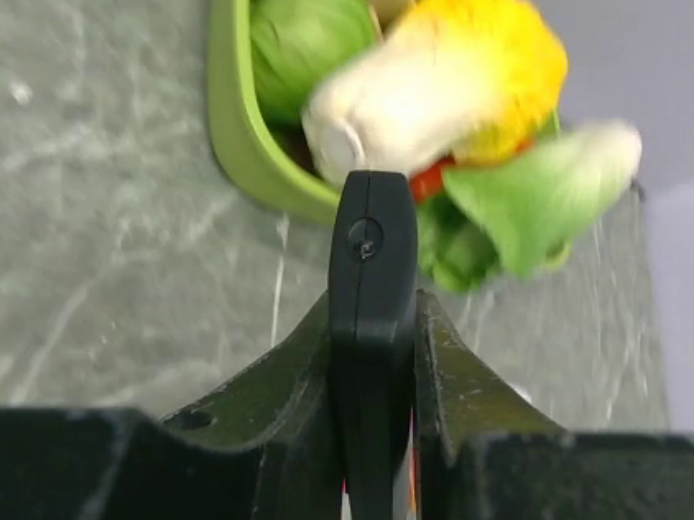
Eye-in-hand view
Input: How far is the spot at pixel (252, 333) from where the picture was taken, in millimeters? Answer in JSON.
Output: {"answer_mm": 419}
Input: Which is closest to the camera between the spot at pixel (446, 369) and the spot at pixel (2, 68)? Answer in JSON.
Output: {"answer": "spot at pixel (446, 369)"}
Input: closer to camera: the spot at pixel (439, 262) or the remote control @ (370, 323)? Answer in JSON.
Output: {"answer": "remote control @ (370, 323)"}
